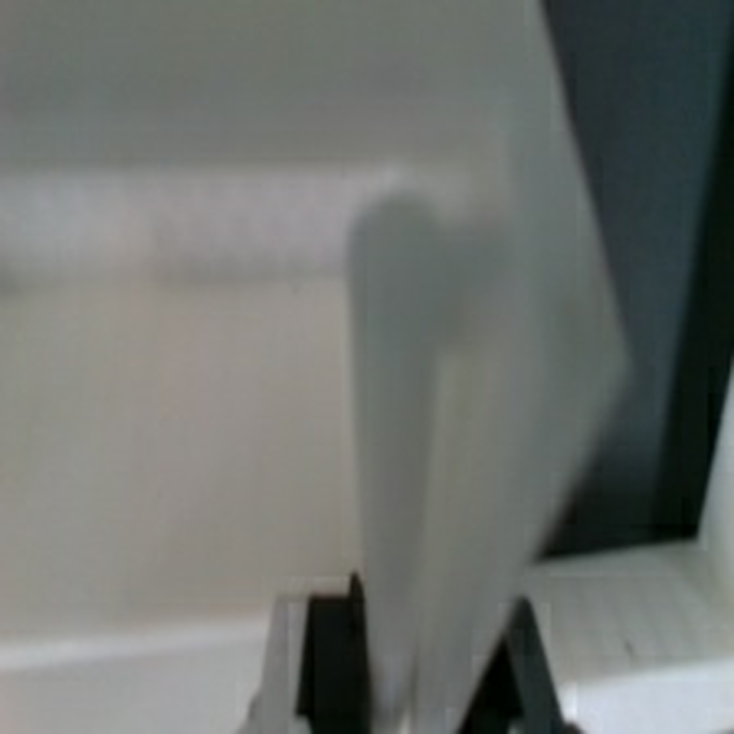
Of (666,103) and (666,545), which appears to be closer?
(666,103)

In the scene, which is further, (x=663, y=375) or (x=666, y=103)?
(x=663, y=375)

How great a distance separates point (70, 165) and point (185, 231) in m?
0.017

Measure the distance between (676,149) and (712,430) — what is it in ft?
0.197

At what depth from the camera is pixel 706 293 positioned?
0.154m

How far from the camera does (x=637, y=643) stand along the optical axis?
117 millimetres

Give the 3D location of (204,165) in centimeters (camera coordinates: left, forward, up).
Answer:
(2.6, 8.2, 1.7)

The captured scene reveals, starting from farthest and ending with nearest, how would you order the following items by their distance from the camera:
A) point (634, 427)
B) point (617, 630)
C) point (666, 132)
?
1. point (634, 427)
2. point (666, 132)
3. point (617, 630)

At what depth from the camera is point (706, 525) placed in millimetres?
177

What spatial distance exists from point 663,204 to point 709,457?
5.8 centimetres

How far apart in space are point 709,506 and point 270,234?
16.3 cm

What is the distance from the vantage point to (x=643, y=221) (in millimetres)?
146

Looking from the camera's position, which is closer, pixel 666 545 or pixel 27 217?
pixel 27 217

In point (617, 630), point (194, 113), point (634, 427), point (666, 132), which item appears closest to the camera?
point (194, 113)

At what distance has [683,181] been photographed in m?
0.144

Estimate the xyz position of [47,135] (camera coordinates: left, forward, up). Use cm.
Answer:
(4.9, 7.8, 1.9)

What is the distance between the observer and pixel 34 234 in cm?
8.1

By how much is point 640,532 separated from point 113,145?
0.172 m

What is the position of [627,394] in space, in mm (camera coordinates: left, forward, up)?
(-79, 162, -6)

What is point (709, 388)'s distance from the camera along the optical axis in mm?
164

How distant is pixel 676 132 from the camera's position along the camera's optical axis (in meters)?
0.140

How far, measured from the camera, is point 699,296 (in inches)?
6.07

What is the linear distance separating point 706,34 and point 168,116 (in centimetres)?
13.1
